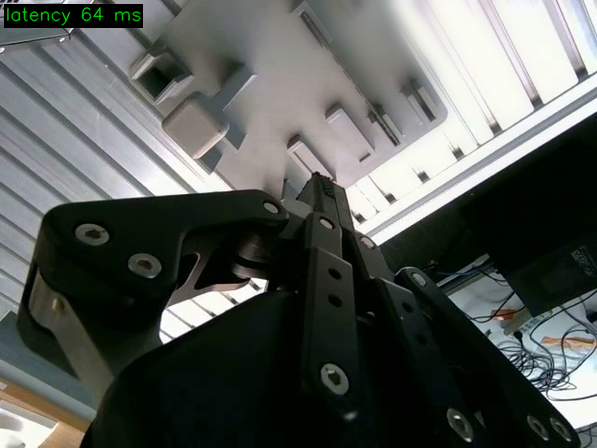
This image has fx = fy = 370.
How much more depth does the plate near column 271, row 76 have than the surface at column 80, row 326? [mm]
About 255 millimetres further away.
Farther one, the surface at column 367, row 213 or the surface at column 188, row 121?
The surface at column 367, row 213, it's more distant.
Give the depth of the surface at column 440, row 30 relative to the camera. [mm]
The depth is 307 millimetres.
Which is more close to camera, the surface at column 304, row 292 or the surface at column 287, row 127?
the surface at column 304, row 292
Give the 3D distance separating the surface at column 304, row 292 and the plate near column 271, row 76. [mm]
Estimated: 280 millimetres.
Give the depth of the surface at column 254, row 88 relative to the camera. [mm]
It's about 332 millimetres away.
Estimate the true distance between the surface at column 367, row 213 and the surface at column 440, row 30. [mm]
About 185 millimetres, straight-line.
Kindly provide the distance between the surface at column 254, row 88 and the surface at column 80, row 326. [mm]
297 millimetres or so.
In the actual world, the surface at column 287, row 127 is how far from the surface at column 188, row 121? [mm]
Roughly 153 millimetres in a straight line.
